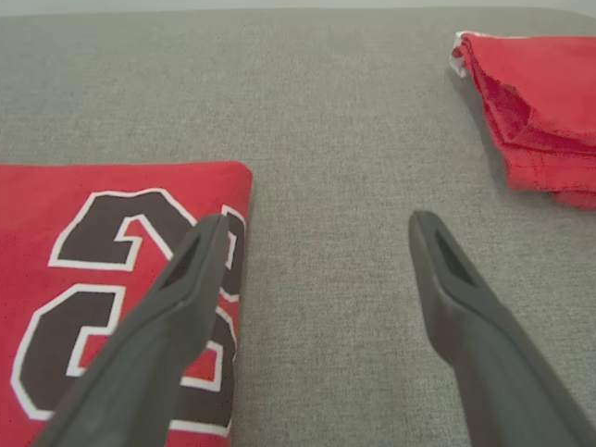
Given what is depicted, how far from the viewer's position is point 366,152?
0.252 m

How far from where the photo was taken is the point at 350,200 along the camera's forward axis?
9.00 inches

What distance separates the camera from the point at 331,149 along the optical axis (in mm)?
255

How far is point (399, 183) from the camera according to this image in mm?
235

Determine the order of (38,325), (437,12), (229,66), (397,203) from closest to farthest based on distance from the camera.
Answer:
(38,325)
(397,203)
(229,66)
(437,12)

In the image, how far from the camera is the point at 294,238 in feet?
0.706

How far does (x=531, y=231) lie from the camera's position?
0.214 m

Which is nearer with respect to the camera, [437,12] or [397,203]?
[397,203]

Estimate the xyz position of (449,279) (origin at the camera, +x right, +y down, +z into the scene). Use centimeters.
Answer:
(3.0, 1.1, 8.7)

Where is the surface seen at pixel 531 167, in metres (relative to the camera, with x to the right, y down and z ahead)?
(0.113, -0.028, 0.209)

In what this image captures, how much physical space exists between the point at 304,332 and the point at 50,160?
0.556 ft

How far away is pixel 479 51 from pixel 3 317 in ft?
0.891

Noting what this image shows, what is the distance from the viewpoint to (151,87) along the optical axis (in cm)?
30.3

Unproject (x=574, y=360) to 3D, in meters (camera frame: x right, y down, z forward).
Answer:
(0.112, 0.055, 0.175)

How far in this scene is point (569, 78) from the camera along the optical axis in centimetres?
23.0

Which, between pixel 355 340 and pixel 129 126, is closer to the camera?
pixel 355 340

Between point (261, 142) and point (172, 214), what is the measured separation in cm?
8.8

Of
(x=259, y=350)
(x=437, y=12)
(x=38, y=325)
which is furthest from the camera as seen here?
(x=437, y=12)

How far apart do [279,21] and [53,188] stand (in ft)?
0.850

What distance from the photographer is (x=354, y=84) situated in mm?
302

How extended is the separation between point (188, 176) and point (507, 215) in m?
0.156

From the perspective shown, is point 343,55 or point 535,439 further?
point 343,55
